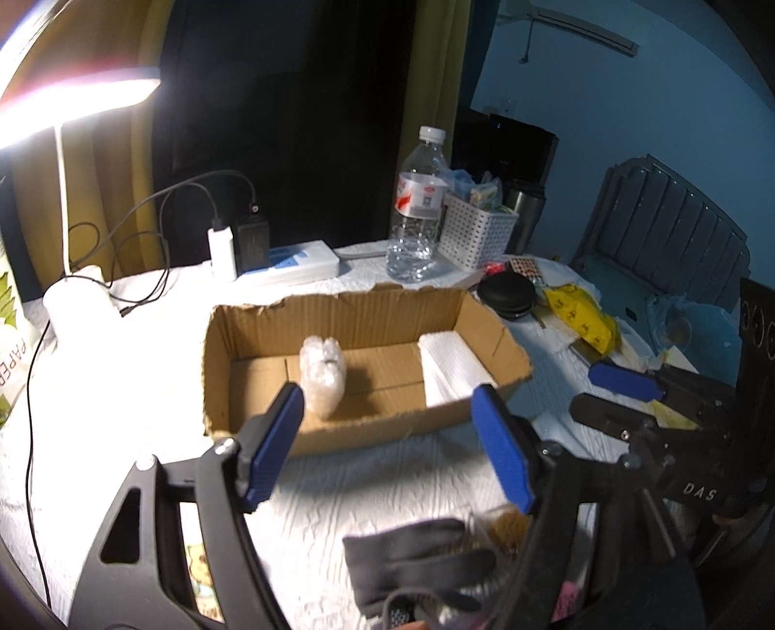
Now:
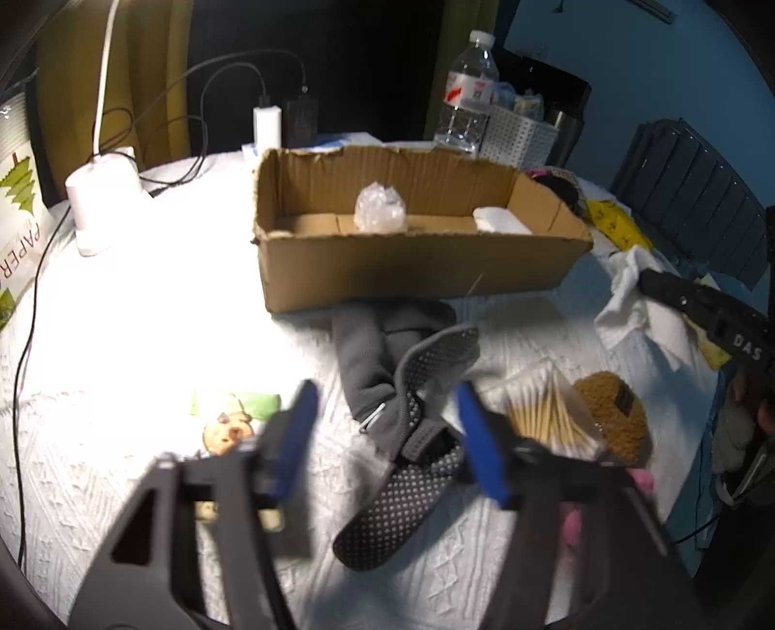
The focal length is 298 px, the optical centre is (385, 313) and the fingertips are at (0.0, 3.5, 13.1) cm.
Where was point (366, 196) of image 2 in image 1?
[306, 353]
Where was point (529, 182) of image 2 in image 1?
[475, 304]
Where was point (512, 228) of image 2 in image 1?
[455, 359]
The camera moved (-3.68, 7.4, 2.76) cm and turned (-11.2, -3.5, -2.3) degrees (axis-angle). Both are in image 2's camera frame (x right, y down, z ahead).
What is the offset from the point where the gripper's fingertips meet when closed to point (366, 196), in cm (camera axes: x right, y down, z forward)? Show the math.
In image 1: (306, 353)
Lens distortion: too large to triangulate
Estimated depth ≈ 20.8 cm
Right of the camera ≈ -1.4 cm
Down from the camera ≈ -8.6 cm
Offset = (right, down, depth) − fingertips = (-1.4, -8.6, 20.8) − (0.0, 3.5, 13.1) = (-1.4, -12.1, 7.7) cm
Between the fingers? no
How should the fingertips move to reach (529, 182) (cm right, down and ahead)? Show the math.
In image 1: (475, 304)
Lens distortion: too large to triangulate
Estimated depth ≈ 26.7 cm
Right of the camera ≈ 15.3 cm
Down from the camera ≈ -13.8 cm
Offset = (right, down, depth) − fingertips = (15.3, -13.8, 26.7) − (0.0, 3.5, 13.1) = (15.3, -17.3, 13.6) cm
Between the fingers? no
